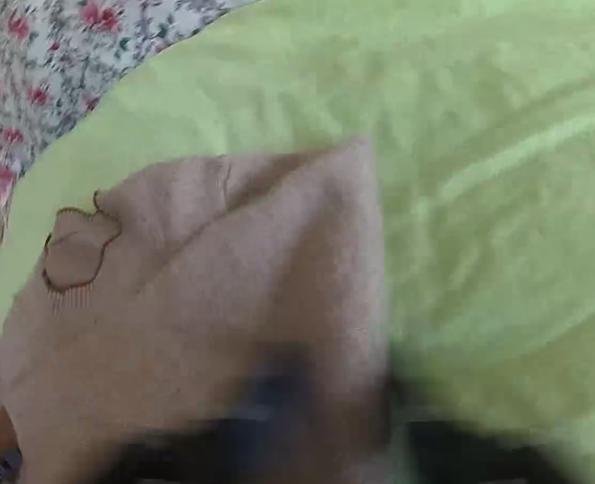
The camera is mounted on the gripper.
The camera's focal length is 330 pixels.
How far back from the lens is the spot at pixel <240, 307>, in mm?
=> Approximately 130 mm
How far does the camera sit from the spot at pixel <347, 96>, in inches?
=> Approximately 6.5 in
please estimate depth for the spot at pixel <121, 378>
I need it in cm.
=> Approximately 15.2 cm
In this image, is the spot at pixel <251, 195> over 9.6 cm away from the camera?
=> Yes
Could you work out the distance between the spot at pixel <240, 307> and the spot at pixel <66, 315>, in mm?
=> Approximately 180 mm
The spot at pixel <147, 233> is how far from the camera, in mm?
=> Approximately 186 mm
